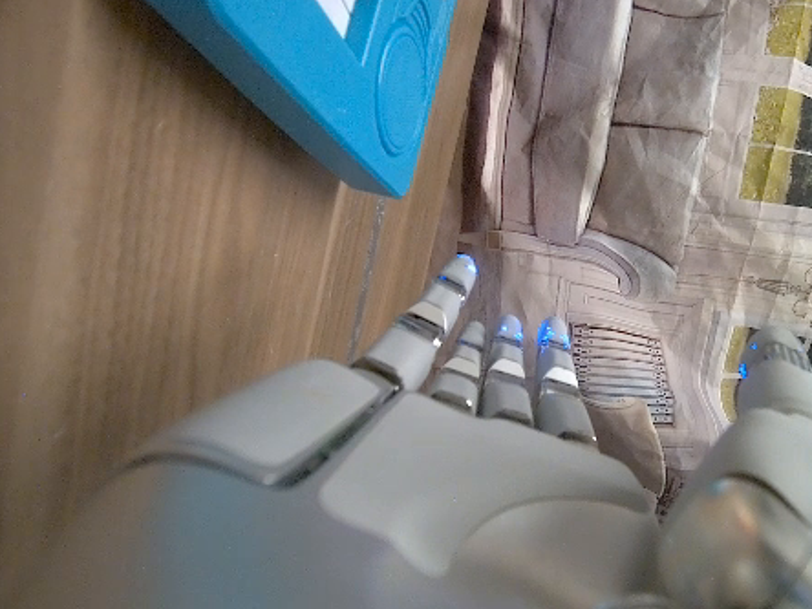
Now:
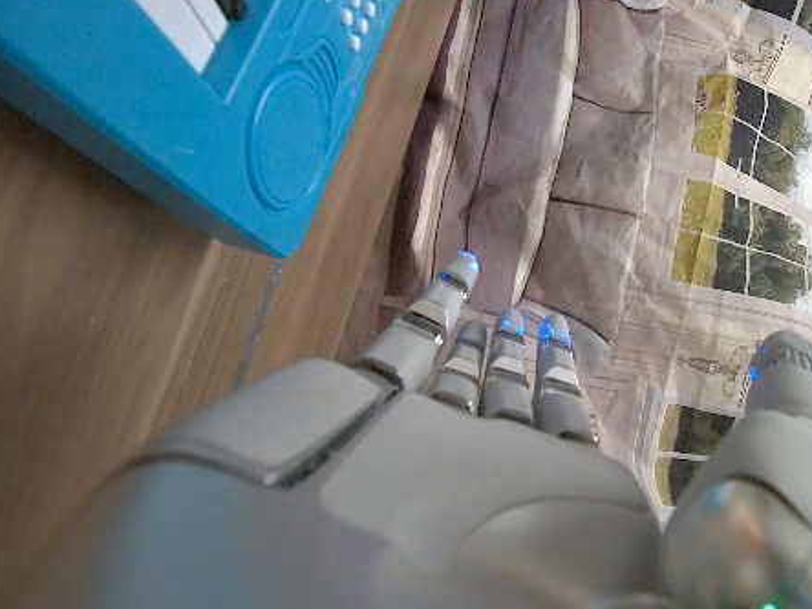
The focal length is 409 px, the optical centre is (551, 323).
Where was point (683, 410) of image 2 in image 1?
[750, 332]
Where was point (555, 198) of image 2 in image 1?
[616, 123]
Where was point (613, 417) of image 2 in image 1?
[679, 340]
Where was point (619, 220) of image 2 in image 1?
[683, 140]
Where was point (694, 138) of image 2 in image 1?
[768, 38]
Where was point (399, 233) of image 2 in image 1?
[471, 170]
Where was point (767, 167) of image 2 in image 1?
out of view
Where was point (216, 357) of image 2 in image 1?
[346, 287]
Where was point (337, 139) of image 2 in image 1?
[431, 86]
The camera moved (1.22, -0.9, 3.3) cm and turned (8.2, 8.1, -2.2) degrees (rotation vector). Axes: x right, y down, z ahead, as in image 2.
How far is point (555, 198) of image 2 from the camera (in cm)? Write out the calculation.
Match in image 1: (616, 123)
Lens distortion: small, but non-square pixels can throw off triangulation
Depth: about 63.3 cm
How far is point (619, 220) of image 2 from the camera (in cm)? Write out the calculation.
Match in image 1: (683, 140)
Lens distortion: small, but non-square pixels can throw off triangulation
Depth: about 63.4 cm
